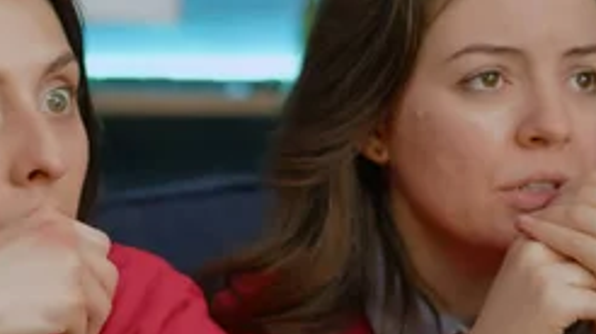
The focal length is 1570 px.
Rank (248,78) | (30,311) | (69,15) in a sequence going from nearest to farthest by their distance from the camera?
(30,311)
(69,15)
(248,78)

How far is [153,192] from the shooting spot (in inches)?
68.7

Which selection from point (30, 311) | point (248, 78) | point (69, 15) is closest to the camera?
point (30, 311)

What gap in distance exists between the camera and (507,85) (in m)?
1.44

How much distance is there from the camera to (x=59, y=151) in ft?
4.00

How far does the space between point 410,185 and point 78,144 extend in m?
0.37

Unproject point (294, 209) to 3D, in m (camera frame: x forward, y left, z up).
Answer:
(1.57, 0.00, -0.04)

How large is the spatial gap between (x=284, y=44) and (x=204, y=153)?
54cm

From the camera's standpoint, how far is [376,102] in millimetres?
1506

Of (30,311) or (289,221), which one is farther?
(289,221)

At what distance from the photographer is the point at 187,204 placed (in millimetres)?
1754

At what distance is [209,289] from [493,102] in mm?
391

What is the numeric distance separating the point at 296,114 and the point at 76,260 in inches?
19.7

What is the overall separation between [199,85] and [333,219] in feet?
11.3

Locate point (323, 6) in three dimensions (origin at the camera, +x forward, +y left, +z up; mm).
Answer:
(1592, -26, 163)

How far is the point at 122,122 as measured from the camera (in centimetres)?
495

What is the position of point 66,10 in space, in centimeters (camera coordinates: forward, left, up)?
(136, 20, 14)

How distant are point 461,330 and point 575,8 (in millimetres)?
320

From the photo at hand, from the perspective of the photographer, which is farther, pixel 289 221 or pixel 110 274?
pixel 289 221

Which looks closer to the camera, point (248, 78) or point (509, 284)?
point (509, 284)

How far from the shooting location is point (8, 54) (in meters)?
1.24

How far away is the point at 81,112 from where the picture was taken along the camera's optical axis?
1395mm

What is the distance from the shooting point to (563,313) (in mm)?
1272
